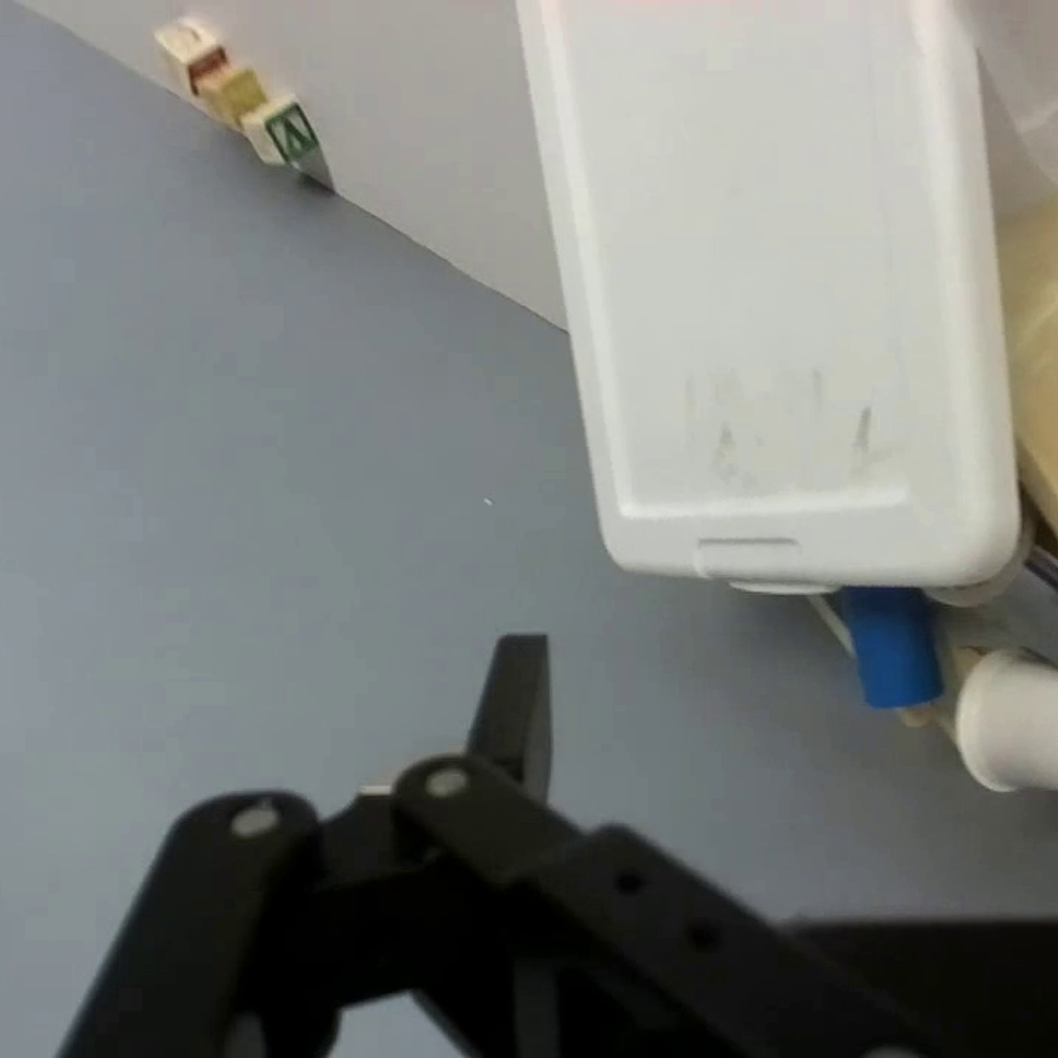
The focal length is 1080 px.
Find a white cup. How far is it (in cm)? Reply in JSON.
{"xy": [1038, 714], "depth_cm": 34.5}
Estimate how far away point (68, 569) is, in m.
0.65
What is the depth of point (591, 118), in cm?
37.8
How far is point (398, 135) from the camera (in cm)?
67.8
